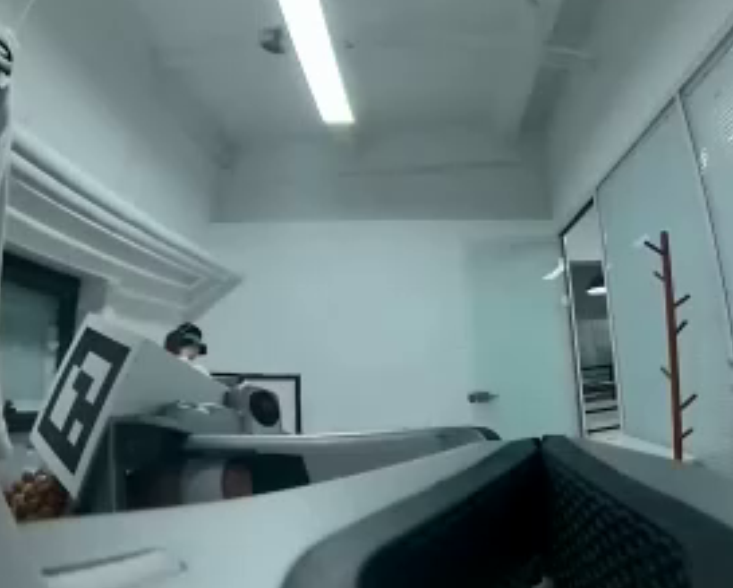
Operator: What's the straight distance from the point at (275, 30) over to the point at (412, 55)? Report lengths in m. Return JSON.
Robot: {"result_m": 1.032}
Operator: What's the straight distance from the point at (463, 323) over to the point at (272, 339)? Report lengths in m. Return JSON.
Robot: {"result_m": 1.525}
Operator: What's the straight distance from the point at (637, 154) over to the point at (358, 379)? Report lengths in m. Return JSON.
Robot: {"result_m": 2.559}
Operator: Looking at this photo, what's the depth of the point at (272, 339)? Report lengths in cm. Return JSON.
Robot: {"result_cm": 347.5}
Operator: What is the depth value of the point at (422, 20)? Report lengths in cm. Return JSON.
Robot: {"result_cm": 224.5}
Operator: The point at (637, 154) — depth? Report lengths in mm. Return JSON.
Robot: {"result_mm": 1647}
